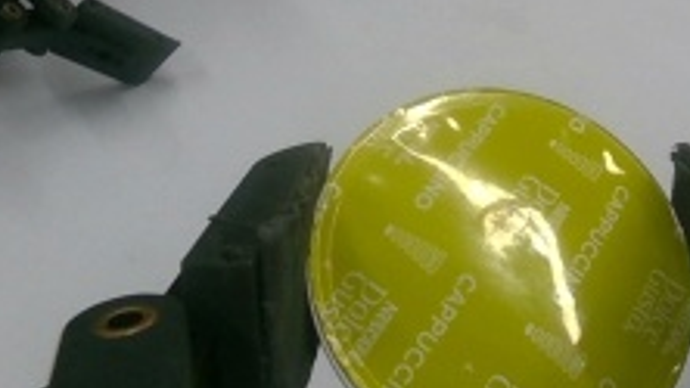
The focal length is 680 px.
which is deeper pixel 604,57 or the round yellow foil-topped coffee capsule @ 505,280 Answer: pixel 604,57
Estimate how far from the lens pixel 588,169 is. In meters, please. Answer: 0.087
Tell me the distance from the viewpoint to pixel 573,166. In meters, please. Answer: 0.087
I want to know how far pixel 626,1 is from the camera. In meters, please. Answer: 0.324
Distance between pixel 278,380 and the round yellow foil-topped coffee capsule @ 505,280 please
In meters, please. Answer: 0.029
Checking: how far is pixel 477,203 from my camera right now in meters? Answer: 0.086
